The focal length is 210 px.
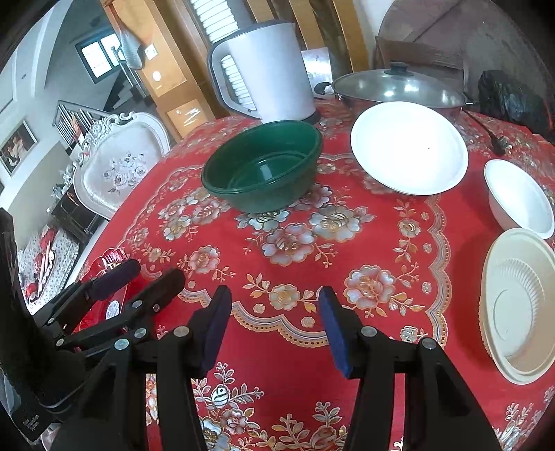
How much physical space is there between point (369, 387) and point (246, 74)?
1.530 ft

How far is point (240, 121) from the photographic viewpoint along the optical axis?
560 mm

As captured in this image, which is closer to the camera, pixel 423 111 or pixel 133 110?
pixel 423 111

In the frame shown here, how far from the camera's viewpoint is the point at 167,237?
32.7 cm

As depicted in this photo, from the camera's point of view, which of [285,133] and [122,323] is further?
[285,133]

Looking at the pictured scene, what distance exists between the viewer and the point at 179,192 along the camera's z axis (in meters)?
0.406

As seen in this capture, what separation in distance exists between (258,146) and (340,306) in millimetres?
313

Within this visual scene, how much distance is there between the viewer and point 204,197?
14.00 inches

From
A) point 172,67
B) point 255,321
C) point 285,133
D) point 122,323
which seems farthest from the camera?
point 172,67

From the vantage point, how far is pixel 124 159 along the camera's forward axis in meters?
0.698

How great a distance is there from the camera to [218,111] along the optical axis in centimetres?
99.7

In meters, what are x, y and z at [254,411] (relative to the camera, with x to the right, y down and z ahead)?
(-0.018, 0.156, 0.142)

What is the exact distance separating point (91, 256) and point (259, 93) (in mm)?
572

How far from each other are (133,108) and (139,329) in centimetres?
400.4

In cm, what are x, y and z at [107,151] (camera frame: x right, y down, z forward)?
(-70.2, -35.0, 64.0)

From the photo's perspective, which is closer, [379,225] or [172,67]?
[379,225]

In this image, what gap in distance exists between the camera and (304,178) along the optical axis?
0.817 ft

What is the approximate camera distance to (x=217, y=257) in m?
0.264

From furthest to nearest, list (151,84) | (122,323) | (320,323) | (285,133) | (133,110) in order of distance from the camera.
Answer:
(133,110) > (151,84) > (285,133) > (320,323) > (122,323)

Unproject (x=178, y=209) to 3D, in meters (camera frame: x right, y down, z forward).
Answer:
(-0.180, -0.048, 0.366)

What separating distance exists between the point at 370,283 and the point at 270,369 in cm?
12.2

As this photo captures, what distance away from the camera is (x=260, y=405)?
0.476ft

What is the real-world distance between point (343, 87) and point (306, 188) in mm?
263
